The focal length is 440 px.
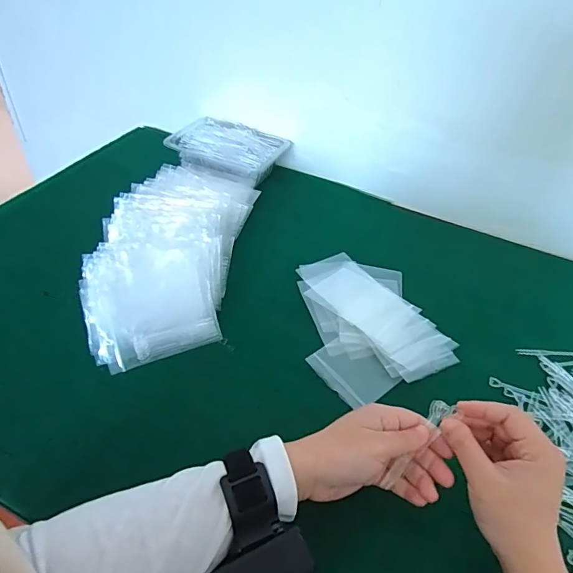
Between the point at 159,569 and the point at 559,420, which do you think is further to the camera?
the point at 559,420

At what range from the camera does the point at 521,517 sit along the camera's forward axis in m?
0.311

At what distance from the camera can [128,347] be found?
0.458 m

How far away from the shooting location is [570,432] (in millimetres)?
441

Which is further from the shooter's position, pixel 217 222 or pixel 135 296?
pixel 217 222

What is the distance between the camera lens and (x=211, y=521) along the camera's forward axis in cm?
31.2

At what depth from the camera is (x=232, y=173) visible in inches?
26.59

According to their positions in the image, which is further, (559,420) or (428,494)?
(559,420)

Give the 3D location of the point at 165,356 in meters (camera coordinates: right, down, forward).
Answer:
(-0.130, 0.075, 0.473)

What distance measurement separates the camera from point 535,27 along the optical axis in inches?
25.22

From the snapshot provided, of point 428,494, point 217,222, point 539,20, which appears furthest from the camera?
point 539,20

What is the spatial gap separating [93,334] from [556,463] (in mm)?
421

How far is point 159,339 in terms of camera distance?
0.471 meters

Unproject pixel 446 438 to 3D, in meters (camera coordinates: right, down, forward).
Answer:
(0.128, 0.122, 0.354)

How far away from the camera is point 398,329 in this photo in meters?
0.502

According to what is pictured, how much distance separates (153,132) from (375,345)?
594 mm

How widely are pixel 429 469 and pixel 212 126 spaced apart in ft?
2.002

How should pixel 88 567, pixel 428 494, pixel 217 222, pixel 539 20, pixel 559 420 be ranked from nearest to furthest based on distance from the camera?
pixel 88 567, pixel 428 494, pixel 559 420, pixel 217 222, pixel 539 20

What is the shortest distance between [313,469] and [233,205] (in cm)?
35.6

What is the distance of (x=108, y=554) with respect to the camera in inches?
11.22

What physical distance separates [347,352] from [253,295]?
5.21 inches

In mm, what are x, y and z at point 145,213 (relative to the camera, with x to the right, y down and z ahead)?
(-172, -89, 535)

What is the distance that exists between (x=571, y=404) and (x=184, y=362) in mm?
413
